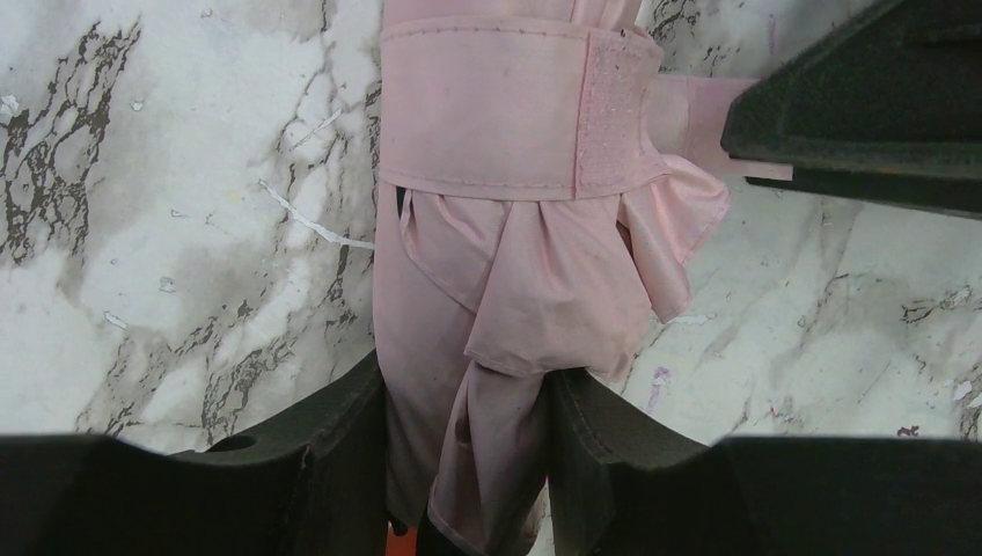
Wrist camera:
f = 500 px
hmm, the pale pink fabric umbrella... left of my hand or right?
Right
